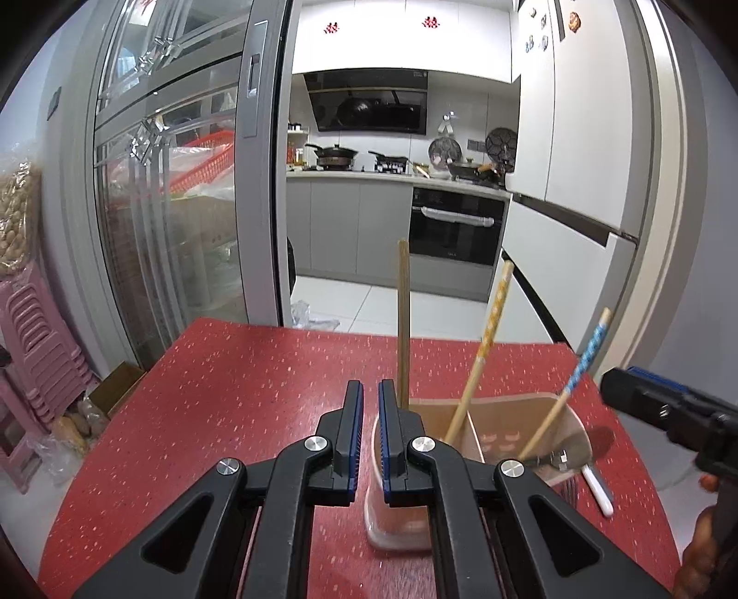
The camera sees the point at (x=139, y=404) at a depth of two hundred ninety-four millimetres.
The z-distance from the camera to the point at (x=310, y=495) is sixty-six millimetres.
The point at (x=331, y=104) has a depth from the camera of one thousand seven hundred eighty-nine millimetres.
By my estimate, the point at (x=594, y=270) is four hundred fifty-eight millimetres from the camera.
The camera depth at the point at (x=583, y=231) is five hundred eight millimetres.
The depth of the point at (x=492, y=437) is two hundred fourteen millimetres.
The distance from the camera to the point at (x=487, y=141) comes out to one thousand seven hundred seventy-six millimetres.
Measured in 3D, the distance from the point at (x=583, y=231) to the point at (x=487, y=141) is one thousand seven hundred sixty-one millimetres.
